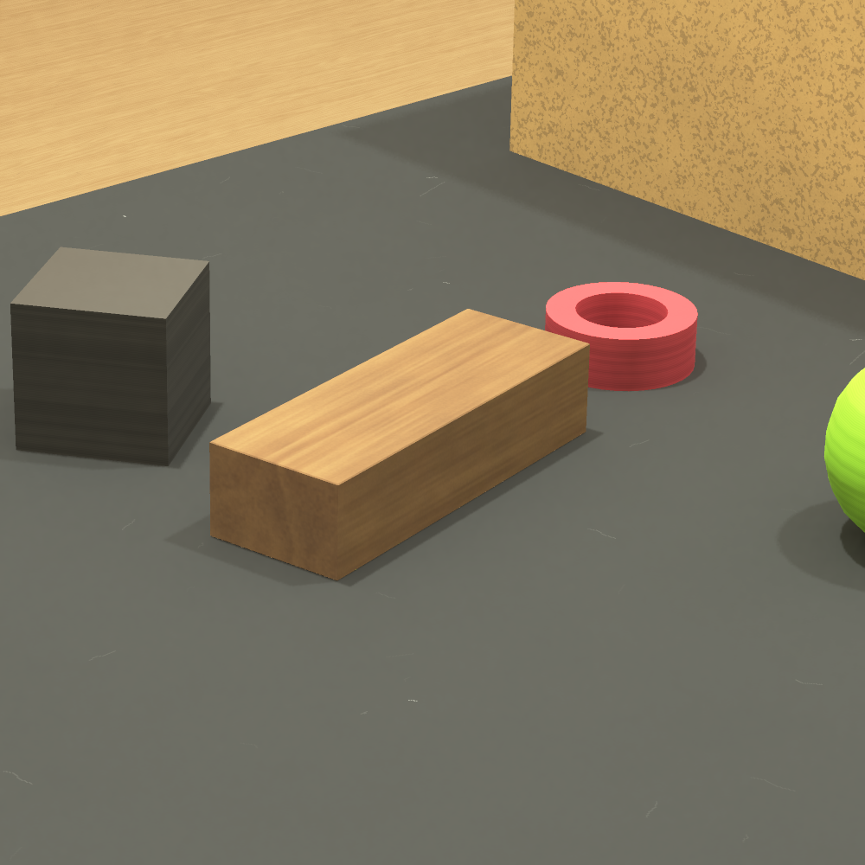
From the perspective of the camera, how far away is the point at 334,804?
0.795 metres

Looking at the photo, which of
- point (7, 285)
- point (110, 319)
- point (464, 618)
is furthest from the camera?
point (7, 285)

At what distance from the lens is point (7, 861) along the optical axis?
2.516 ft

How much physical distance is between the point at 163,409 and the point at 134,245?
0.198 m

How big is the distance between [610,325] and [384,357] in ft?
0.404

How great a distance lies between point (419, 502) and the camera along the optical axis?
3.070 ft

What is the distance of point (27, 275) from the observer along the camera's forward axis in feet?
3.695

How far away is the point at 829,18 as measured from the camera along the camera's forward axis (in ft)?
3.665

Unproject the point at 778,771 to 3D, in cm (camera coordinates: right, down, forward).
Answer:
(9.2, 9.0, 81.5)

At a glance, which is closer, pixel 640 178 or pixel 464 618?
pixel 464 618

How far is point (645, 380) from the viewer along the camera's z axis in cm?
104.1

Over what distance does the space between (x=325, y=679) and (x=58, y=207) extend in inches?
15.32

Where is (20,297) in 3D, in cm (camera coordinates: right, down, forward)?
(-13.1, -4.3, 97.1)

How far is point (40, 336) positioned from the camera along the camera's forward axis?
970 mm

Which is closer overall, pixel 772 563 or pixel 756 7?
pixel 772 563

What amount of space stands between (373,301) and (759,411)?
160 millimetres

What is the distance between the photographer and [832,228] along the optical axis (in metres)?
1.144
